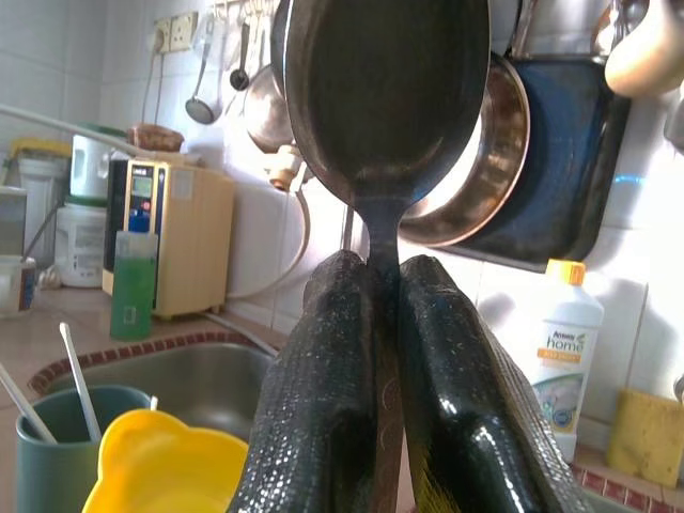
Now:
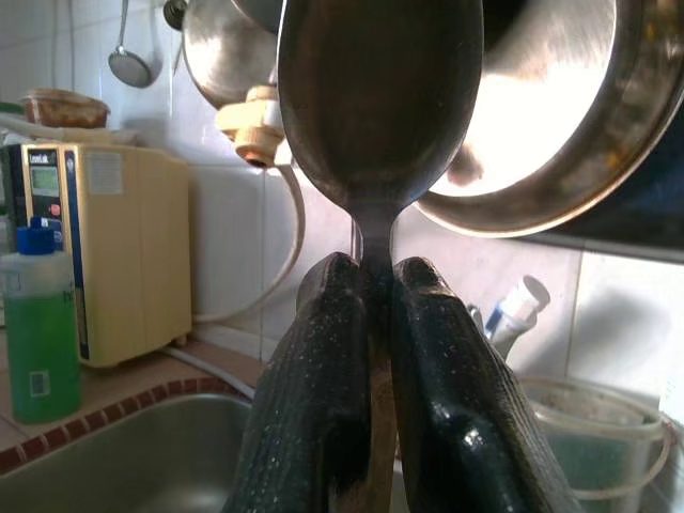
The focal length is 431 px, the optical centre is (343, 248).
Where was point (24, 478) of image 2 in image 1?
[118, 368]
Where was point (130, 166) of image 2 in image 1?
[198, 181]
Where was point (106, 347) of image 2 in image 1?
[167, 303]
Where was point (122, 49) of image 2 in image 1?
[196, 97]
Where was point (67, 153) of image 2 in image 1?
[160, 169]
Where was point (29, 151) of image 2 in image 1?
[133, 166]
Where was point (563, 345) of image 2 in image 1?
hidden
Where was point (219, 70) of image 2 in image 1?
[265, 127]
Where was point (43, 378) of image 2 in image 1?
[132, 312]
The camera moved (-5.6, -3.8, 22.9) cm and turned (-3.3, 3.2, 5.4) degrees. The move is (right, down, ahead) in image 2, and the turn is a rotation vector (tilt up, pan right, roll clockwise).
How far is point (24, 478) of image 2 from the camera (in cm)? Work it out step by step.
In image 1: (118, 368)
Lens distortion: small
With the camera's turn undone = (118, 368) rotated by (3.3, -3.2, -5.4) degrees = (102, 367)
Shift in y = 367 - 478 = -111 px
Pixels from centre = 367 - 248 = 119 px
Depth = (focal length × move down - pixels from centre × move ahead) / shift = (431 × (-3.8) - 119 × 22.9) / (-111) = (-1637.8 - 2725.1) / (-111) = -4362.9 / (-111) = 39.3 cm
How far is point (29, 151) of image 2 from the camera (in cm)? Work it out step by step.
In image 1: (133, 166)
Lens distortion: small
With the camera's turn undone = (133, 166) rotated by (3.3, -3.2, -5.4) degrees = (91, 159)
Shift in x = 91 - 29 = 62 px
Pixels from centre = 91 - 343 = -252 px
Depth = (focal length × move right - pixels from centre × move ahead) / shift = (431 × (-5.6) - (-252) × 22.9) / 62 = (-2413.6 - (-5770.8)) / 62 = 3357.2 / 62 = 54.1 cm
